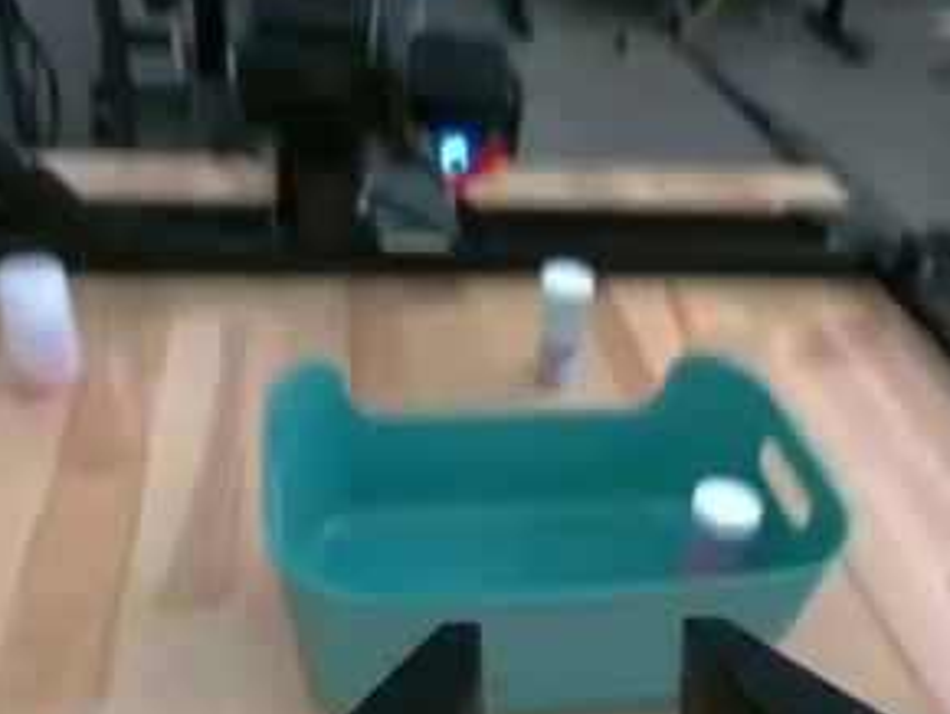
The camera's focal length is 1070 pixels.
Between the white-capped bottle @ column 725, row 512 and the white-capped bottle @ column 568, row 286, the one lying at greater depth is the white-capped bottle @ column 568, row 286.
